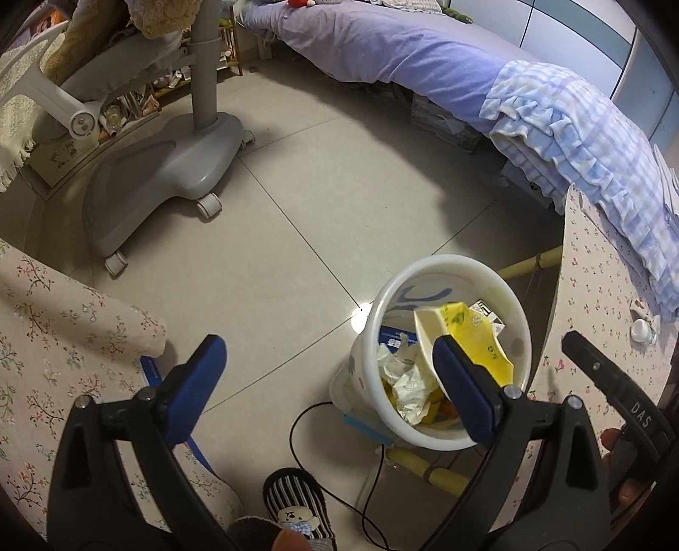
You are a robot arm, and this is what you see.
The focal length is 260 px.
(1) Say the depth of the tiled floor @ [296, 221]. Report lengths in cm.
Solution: Depth: 62.1 centimetres.
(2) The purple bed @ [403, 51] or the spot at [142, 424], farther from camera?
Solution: The purple bed @ [403, 51] is deeper.
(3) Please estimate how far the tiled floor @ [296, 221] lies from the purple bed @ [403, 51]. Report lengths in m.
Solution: Around 0.572 metres, point to point.
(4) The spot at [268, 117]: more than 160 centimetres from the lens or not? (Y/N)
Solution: N
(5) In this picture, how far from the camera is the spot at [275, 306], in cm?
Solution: The spot at [275, 306] sits about 52.5 centimetres away.
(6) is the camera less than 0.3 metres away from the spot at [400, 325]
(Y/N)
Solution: N
